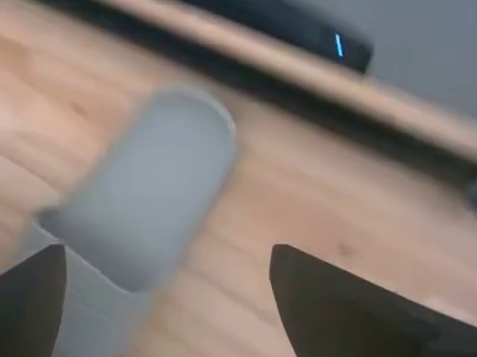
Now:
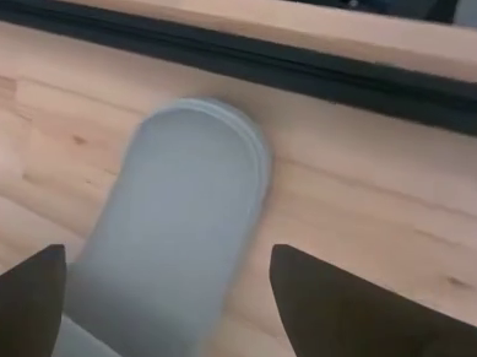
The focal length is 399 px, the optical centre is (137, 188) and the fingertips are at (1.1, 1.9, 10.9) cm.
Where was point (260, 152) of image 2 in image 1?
[234, 142]
